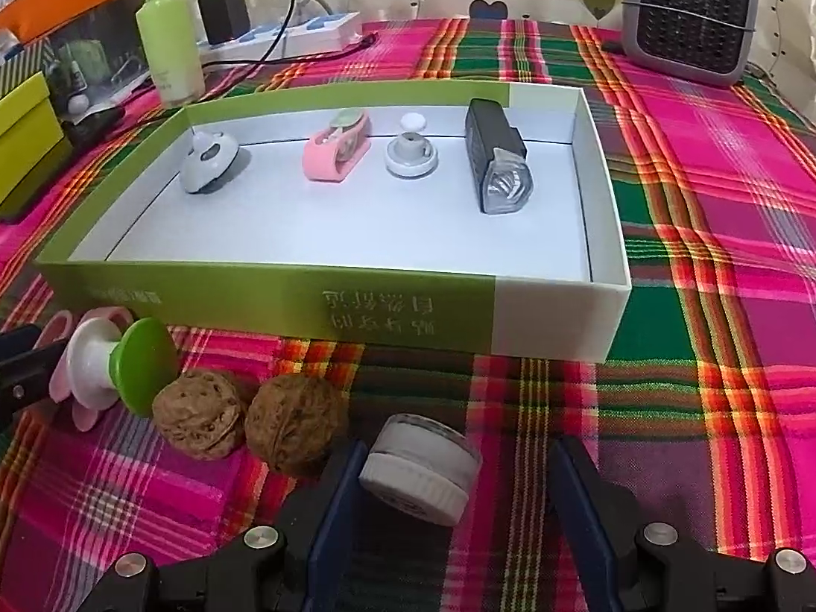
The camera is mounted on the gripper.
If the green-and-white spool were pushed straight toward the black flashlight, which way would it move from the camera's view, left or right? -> Right
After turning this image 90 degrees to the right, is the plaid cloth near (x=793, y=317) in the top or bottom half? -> Bottom
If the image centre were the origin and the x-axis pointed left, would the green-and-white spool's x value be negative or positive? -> Positive
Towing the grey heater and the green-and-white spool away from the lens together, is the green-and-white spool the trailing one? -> Yes
